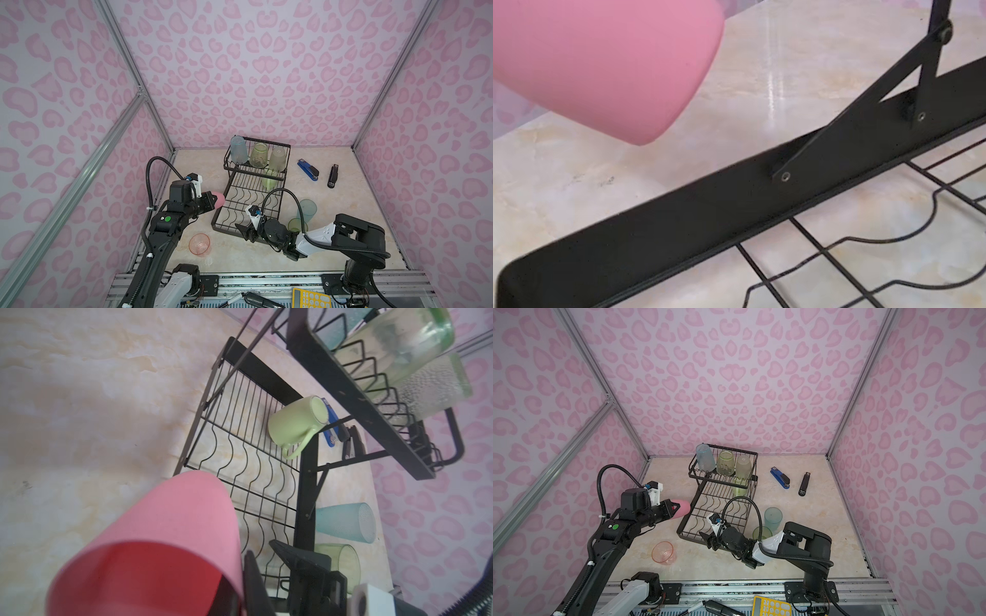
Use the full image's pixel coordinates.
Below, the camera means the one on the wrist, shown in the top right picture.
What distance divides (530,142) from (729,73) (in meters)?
0.224

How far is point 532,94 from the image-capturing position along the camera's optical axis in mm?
133

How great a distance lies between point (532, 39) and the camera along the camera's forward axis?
0.121 m

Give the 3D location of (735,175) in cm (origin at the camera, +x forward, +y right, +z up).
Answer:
(23.0, -0.3, -1.2)

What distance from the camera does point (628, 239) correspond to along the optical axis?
21.4 centimetres

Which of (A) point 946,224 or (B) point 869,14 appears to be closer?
(A) point 946,224

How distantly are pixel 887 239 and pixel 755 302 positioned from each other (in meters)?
0.091

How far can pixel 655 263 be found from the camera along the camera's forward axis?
0.229 meters

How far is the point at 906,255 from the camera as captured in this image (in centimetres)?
26.1

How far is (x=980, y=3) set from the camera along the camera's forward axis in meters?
0.563

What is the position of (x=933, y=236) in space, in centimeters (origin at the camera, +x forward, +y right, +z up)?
(27.1, 11.6, -4.9)

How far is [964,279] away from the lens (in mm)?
244

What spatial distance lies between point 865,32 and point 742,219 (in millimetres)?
354

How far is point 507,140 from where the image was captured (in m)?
0.433

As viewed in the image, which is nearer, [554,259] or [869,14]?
[554,259]

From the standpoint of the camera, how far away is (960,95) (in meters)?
0.292

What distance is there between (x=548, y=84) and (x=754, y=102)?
31.3 centimetres

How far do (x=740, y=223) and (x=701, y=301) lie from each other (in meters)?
0.050

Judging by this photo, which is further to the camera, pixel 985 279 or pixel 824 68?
pixel 824 68

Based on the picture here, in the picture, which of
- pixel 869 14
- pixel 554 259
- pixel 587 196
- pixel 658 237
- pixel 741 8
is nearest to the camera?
pixel 554 259

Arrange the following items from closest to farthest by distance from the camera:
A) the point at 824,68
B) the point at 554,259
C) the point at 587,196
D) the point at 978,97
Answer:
the point at 554,259 → the point at 978,97 → the point at 587,196 → the point at 824,68

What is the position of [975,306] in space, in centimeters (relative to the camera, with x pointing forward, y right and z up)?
(22.9, 12.1, -7.6)
